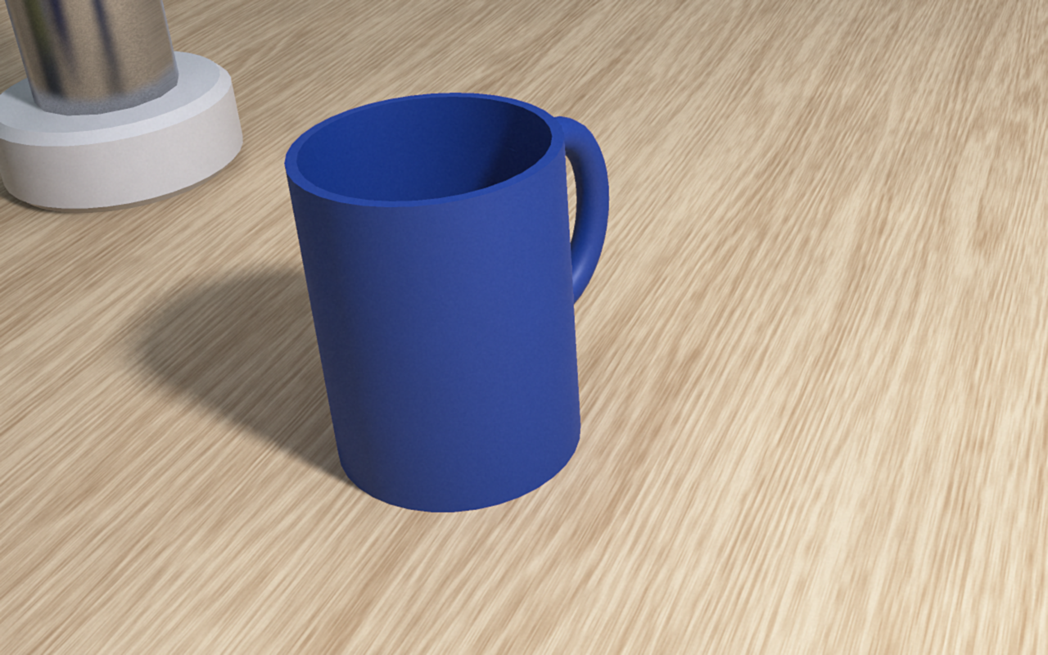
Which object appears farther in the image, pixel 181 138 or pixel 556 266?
pixel 181 138

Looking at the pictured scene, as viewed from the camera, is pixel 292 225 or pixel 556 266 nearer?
pixel 556 266

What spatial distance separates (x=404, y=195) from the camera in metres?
0.354

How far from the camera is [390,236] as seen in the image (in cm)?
28.8

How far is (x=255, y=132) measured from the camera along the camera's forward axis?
567 mm

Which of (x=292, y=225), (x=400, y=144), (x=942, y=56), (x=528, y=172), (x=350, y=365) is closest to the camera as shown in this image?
(x=528, y=172)

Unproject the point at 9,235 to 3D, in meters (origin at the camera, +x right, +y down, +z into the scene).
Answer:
(-0.203, -0.036, 0.494)

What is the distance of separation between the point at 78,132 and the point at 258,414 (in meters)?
0.179

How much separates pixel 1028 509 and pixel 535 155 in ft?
0.512

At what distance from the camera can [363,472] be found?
0.336 metres

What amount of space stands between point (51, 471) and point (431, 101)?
15.2 centimetres

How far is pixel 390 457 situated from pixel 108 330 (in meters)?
0.149

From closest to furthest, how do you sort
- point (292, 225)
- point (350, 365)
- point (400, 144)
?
point (350, 365) → point (400, 144) → point (292, 225)

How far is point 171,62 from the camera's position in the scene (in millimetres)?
520

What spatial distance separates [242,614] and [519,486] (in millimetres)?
78

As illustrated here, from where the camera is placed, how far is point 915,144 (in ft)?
1.661

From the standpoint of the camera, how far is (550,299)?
0.315 m

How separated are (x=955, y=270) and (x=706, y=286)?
0.083 metres

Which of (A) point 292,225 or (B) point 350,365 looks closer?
(B) point 350,365

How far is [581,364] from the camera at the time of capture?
1.268ft

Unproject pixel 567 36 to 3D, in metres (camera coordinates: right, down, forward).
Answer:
(0.023, -0.151, 0.649)

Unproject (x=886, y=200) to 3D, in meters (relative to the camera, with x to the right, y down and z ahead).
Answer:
(0.135, -0.048, 0.466)

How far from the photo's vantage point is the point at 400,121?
34.3cm
